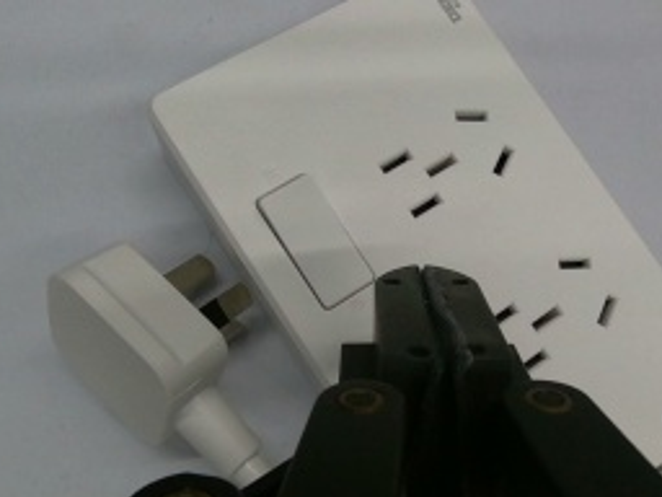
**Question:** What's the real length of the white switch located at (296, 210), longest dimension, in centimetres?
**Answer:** 2.9

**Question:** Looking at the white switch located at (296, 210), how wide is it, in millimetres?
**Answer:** 14

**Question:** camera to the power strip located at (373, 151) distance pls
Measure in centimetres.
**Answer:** 13.3

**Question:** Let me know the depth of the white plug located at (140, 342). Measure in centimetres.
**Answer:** 10.5

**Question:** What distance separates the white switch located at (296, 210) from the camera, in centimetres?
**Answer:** 12.7

